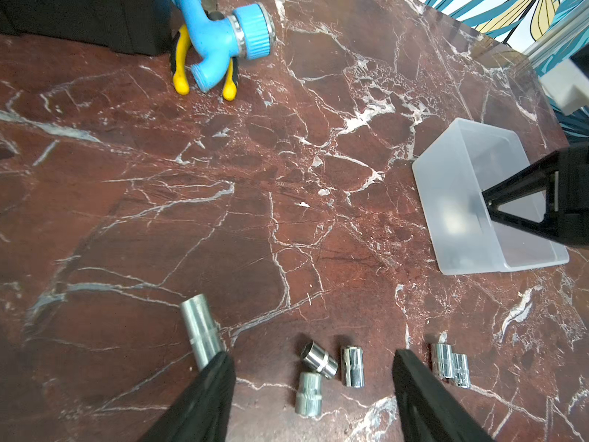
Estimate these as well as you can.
Question: The shiny chrome cylindrical socket at pixel [202, 329] - right of the hand or not? Answer in JSON.
Answer: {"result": false}

Question: Is it a move to the right to line the TCP up with the short socket at pixel [352, 353]? Answer in JSON.
Answer: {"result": true}

Question: How much reach is still needed along the approach axis to get level with the shiny chrome cylindrical socket at pixel [202, 329]? In centimeters, please. Answer in JSON.
Answer: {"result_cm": 4.9}

